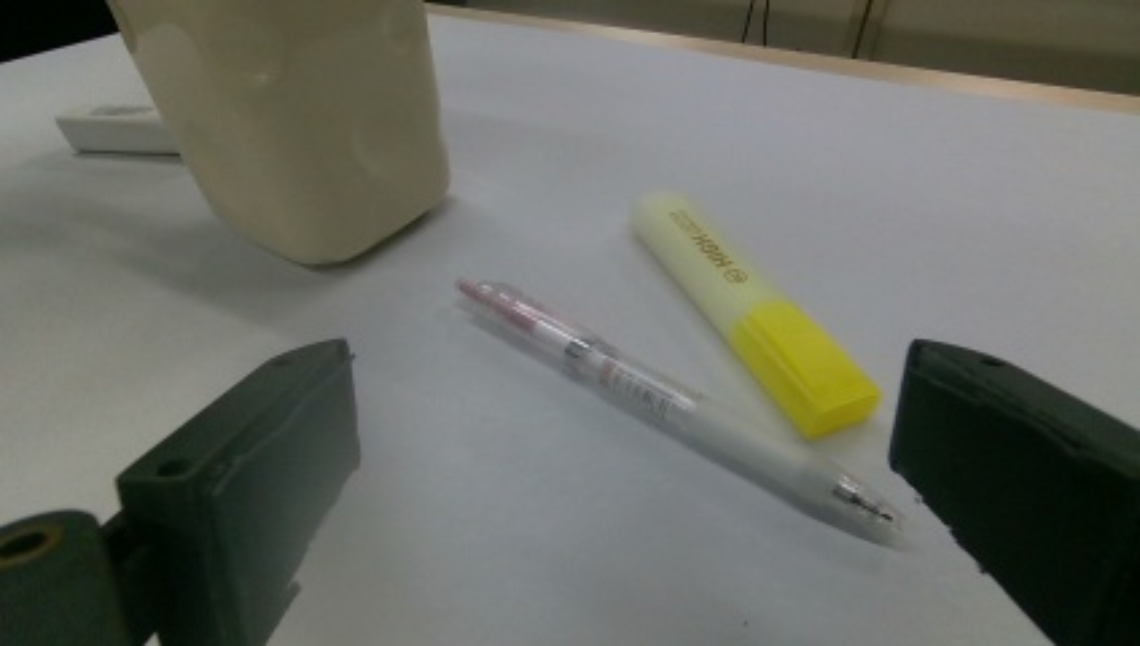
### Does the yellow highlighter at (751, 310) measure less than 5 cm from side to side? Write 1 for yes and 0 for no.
1

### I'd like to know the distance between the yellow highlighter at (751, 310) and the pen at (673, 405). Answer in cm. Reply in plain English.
About 4.2 cm, straight-line.

